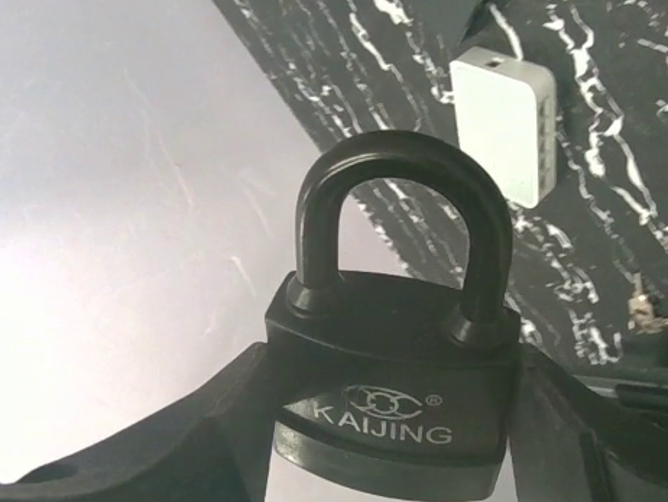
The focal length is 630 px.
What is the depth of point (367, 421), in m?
0.13
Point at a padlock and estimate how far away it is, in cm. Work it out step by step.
Position in the image: (392, 349)
Edges: (272, 301), (518, 327)
Apparent span = sqrt((518 - 272)^2 + (327 - 301)^2) = 247 px
True span: about 5.5 cm
Depth = focal length * true span / apparent span = 630 * 5.5 / 247 = 14.0 cm
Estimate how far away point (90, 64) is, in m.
0.66
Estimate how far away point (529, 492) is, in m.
0.12
